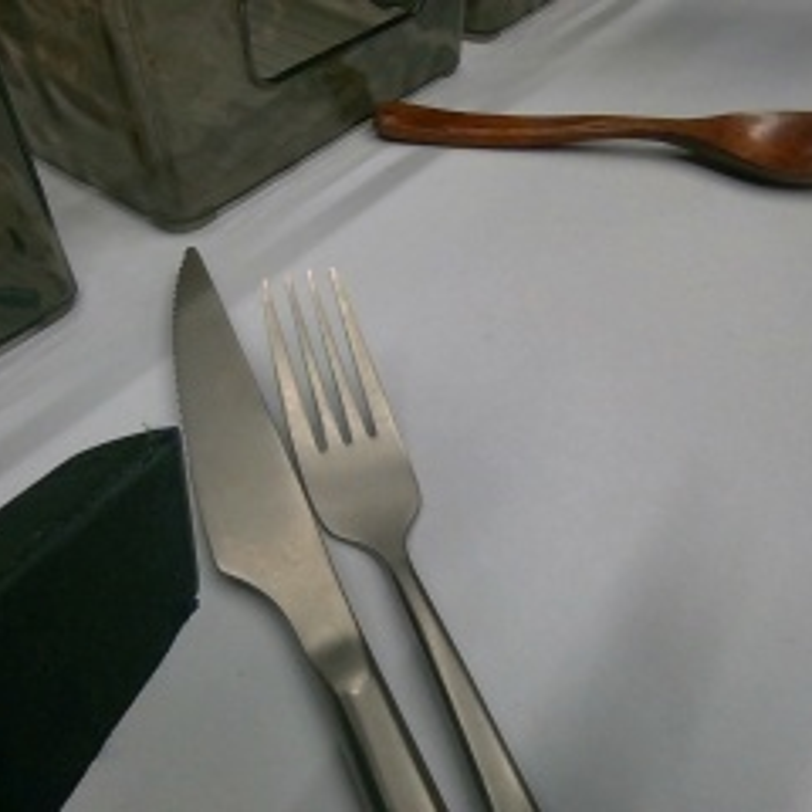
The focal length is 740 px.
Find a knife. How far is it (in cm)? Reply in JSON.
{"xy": [252, 505], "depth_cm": 15.3}
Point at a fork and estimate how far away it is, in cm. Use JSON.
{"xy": [356, 468], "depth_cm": 16.6}
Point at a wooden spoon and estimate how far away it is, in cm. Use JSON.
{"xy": [800, 147], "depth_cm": 25.7}
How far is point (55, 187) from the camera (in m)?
0.221
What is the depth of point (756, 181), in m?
0.263
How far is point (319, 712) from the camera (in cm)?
13.2
